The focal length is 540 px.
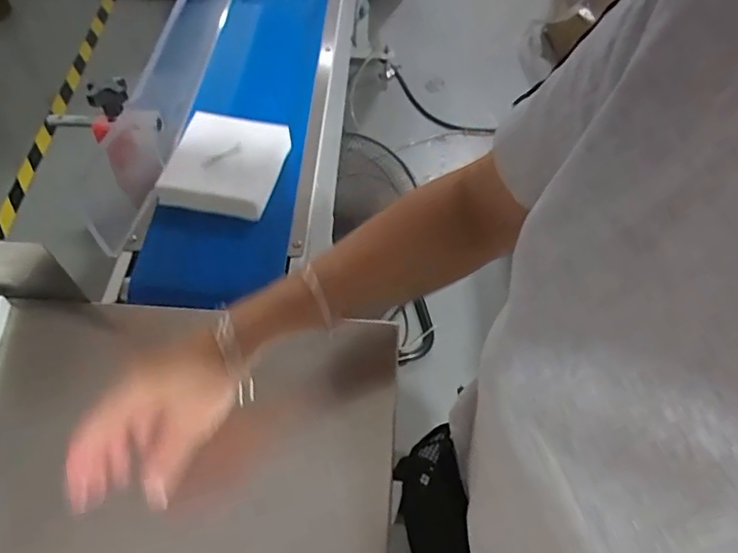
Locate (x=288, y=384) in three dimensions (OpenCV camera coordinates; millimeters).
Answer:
(-94, 124, 635)

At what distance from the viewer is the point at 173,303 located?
1.720ft

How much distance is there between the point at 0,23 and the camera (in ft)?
7.08

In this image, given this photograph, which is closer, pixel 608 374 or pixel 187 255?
pixel 608 374

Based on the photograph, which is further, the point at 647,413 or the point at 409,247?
the point at 409,247

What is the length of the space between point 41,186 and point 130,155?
1.31 meters

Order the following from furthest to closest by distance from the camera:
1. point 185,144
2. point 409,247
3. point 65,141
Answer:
point 65,141 → point 185,144 → point 409,247

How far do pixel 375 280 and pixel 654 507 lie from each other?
0.25 metres

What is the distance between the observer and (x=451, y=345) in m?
1.40

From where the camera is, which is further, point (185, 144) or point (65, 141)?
point (65, 141)

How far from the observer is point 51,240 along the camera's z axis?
1.70 meters

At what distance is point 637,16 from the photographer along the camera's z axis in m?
0.22

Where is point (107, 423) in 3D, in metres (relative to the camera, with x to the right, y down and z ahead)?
(-0.171, 0.095, 0.355)

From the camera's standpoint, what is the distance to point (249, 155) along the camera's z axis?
61.7cm

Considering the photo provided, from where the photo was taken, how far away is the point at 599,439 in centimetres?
22.2

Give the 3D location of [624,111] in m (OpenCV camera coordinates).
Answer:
(0.100, -0.065, 0.214)

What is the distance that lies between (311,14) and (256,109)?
0.17m

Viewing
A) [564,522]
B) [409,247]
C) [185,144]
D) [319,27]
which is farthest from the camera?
[319,27]

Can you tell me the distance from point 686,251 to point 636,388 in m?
0.05

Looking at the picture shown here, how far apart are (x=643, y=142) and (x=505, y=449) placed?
0.504 feet

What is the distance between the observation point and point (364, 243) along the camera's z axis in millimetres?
415

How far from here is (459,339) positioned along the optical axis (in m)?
1.40

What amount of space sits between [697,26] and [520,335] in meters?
0.14
